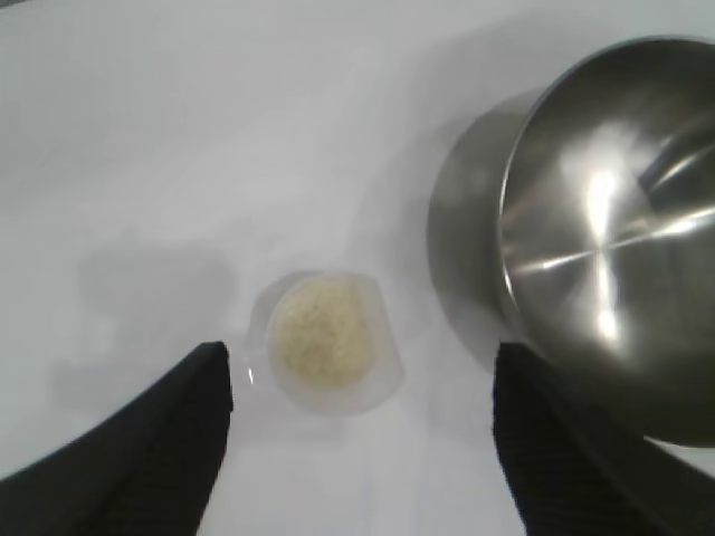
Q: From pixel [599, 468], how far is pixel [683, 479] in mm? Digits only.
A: 10
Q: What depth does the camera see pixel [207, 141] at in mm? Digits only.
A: 351
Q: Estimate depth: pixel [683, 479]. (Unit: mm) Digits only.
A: 74
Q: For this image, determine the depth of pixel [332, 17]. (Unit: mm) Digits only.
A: 375
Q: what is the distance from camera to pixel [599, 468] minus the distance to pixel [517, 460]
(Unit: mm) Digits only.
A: -32
